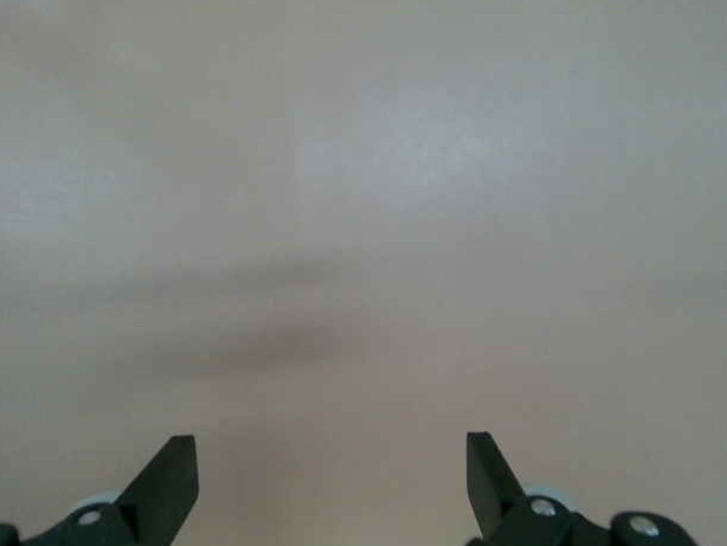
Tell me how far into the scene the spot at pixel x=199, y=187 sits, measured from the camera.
0.565m
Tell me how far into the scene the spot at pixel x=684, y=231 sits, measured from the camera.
0.572m
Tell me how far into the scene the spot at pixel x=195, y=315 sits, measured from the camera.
0.589m
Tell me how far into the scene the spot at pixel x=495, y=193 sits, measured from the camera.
0.566m
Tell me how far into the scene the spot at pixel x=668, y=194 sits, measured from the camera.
0.566m
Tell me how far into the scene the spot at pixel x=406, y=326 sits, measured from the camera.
0.591m
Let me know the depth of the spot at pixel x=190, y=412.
0.607m
